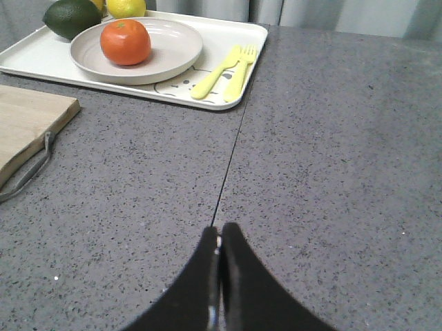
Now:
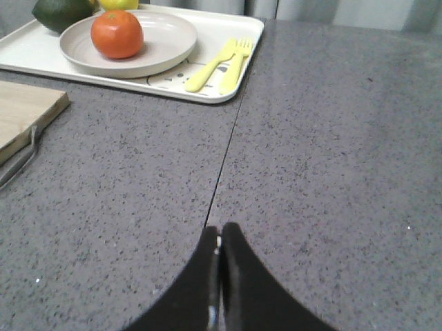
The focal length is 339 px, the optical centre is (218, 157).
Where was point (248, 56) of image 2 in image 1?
[252, 63]
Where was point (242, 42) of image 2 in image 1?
[246, 49]
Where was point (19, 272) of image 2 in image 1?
[39, 271]
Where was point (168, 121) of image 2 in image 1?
[175, 127]
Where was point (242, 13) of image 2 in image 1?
[246, 19]
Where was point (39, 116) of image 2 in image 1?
[52, 123]
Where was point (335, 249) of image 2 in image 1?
[334, 252]
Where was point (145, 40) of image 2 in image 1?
[152, 47]
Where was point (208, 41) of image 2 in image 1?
[213, 47]
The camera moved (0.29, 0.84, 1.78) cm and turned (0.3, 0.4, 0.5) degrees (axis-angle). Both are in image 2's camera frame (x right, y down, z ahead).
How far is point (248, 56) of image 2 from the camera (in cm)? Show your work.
Same point in image 1: (252, 63)
Lens distortion: small
With the camera's turn undone = (252, 63) rotated by (-0.3, -0.4, -0.5) degrees = (249, 65)
Shift in y = 65 − 56 = 9 px, too small to triangulate
Estimated depth ≈ 51.7 cm
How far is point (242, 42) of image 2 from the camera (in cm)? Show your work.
Same point in image 1: (246, 49)
Lens distortion: small
With the camera's turn undone = (246, 49) rotated by (-0.3, -0.4, -0.5) degrees = (243, 51)
Shift in y = 51 − 42 = 9 px, too small to triangulate
Estimated depth ≈ 54.7 cm
